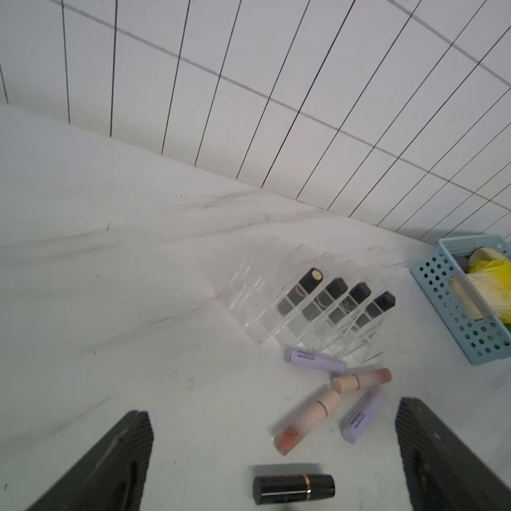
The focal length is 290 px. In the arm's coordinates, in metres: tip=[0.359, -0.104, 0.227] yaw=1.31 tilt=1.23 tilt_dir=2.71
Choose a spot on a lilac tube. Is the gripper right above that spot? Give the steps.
Lilac tube: pixel (298, 357)
Spot straight below the gripper: (151, 482)
Gap right in the image ≈ 0.142 m
Gap up in the image ≈ 0.116 m
Image right, in the arm's axes = (cos(yaw), sin(yaw)) = (cos(1.31), sin(1.31)) = (0.258, 0.966)
Image up, in the arm's axes = (-sin(yaw), cos(yaw)) = (-0.966, 0.258)
Move = gap right × image right + gap up × image up = 0.142 × (0.258, 0.966) + 0.116 × (-0.966, 0.258) = (-0.075, 0.167) m
New position = tip + move = (0.359, -0.104) + (-0.075, 0.167) = (0.284, 0.063) m
Length of the move = √((-0.075)² + 0.167²) = 0.183 m
Lined up (within 0.02 m)? 0.183 ≥ 0.02, so no
